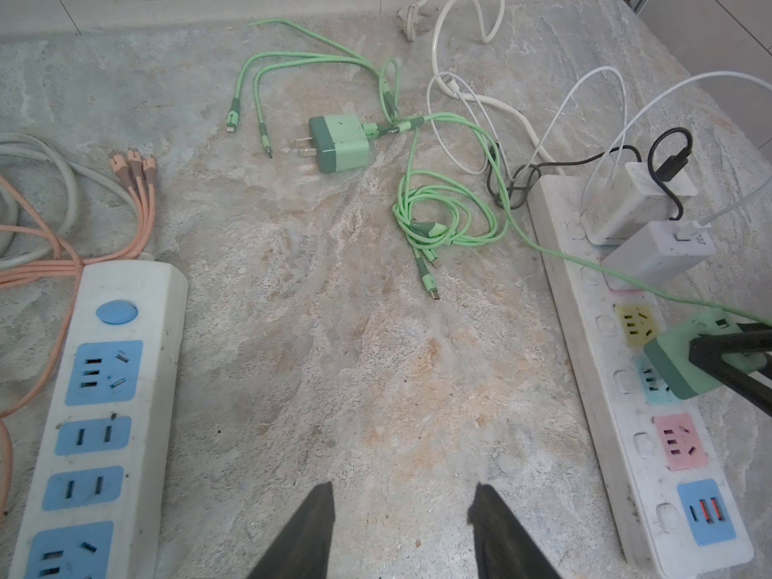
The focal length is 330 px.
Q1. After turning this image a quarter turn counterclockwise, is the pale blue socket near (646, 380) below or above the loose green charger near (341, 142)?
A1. above

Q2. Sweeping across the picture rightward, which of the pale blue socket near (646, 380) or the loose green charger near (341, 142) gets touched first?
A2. the loose green charger

